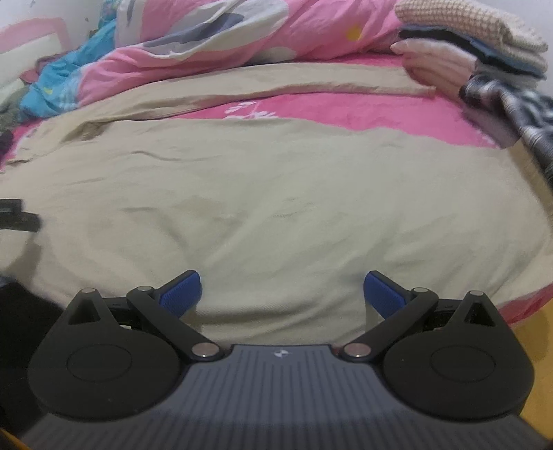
(1) how far away is the spot at pixel column 178, row 198 from the camera in this shot
(Unit: cm) Return JSON.
Solution: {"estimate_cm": 19}
(2) As seen in the photo, which lies farther from the camera: the spot at pixel column 152, row 254 or the spot at pixel column 127, row 303? Return JSON.
Solution: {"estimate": "spot at pixel column 152, row 254"}
(3) Which is the more distant of the spot at pixel column 88, row 95 and the spot at pixel column 455, row 284? Return JSON.
Solution: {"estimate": "spot at pixel column 88, row 95"}
